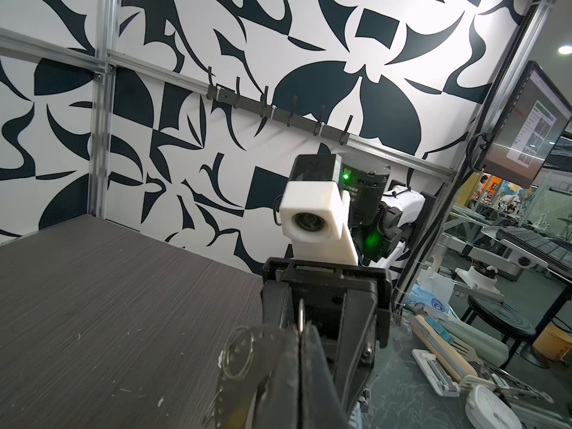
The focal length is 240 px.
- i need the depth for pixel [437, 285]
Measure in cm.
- Approximately 80.0 centimeters.
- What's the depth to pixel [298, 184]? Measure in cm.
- It's about 13.6 centimeters away.
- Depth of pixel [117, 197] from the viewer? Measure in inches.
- Approximately 32.4 inches.
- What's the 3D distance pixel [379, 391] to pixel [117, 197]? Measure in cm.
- About 91.3 centimeters.
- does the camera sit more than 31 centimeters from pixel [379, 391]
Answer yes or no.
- Yes.
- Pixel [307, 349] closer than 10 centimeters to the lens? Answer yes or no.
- Yes.
